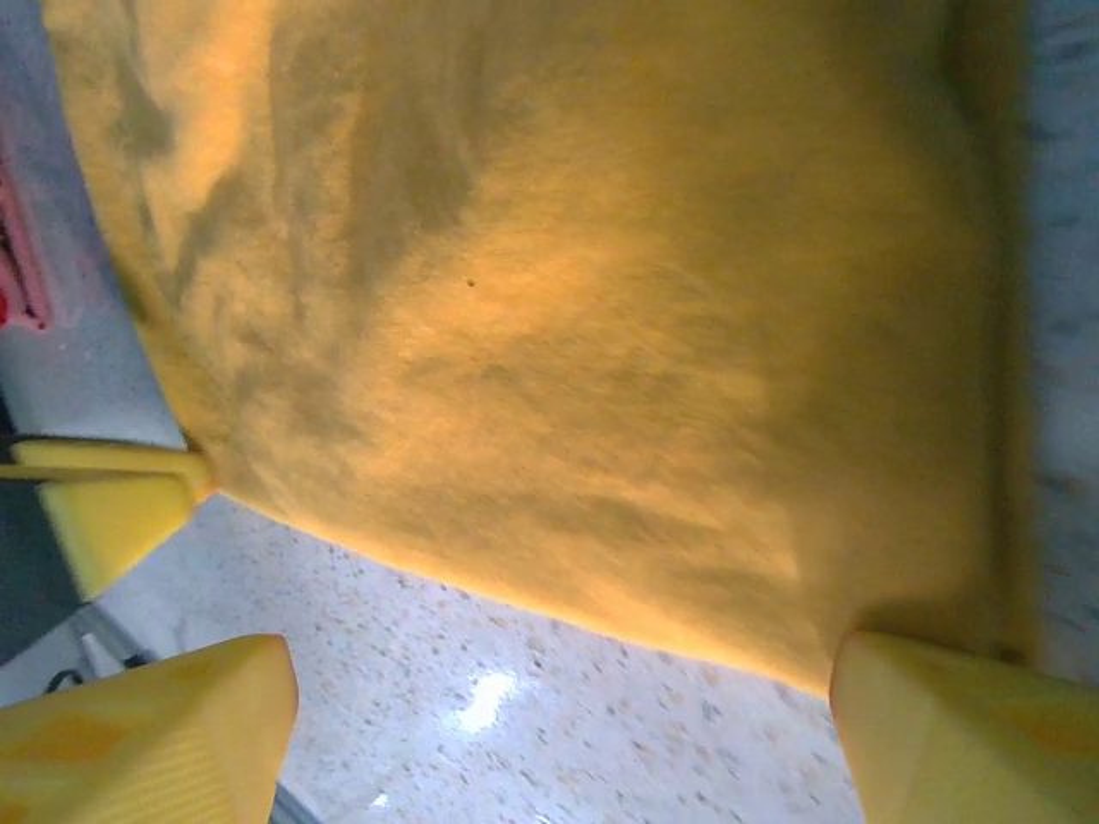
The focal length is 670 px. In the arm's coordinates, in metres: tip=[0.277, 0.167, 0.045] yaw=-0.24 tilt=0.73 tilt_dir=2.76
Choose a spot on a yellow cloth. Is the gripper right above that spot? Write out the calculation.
Yellow cloth: pixel (586, 309)
Where the gripper would land: (671, 579)
Gap right in the picture ≈ -0.016 m
Gap up in the picture ≈ 0.044 m
Picture right, in the arm's axes = (cos(yaw), sin(yaw)) = (cos(-0.24), sin(-0.24)) = (0.971, -0.238)
Picture up, in the arm's axes = (-sin(yaw), cos(yaw)) = (0.238, 0.971)
Move = gap right × picture right + gap up × picture up = -0.016 × (0.971, -0.238) + 0.044 × (0.238, 0.971) = (-0.005, 0.047) m
New position = tip + move = (0.277, 0.167) + (-0.005, 0.047) = (0.272, 0.214) m
Distance to move = √((-0.005)² + 0.047²) = 0.047 m
Lined up (within 0.02 m)? 0.047 ≥ 0.02, so no
